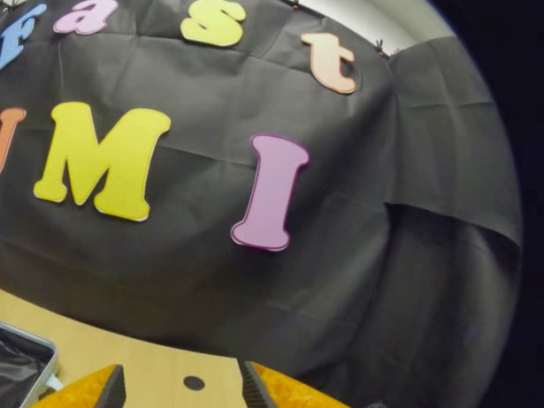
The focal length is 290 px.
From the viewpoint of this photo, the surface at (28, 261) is 56 centimeters away.
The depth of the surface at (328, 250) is 76 centimeters.
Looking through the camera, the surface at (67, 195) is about 59 centimeters away.
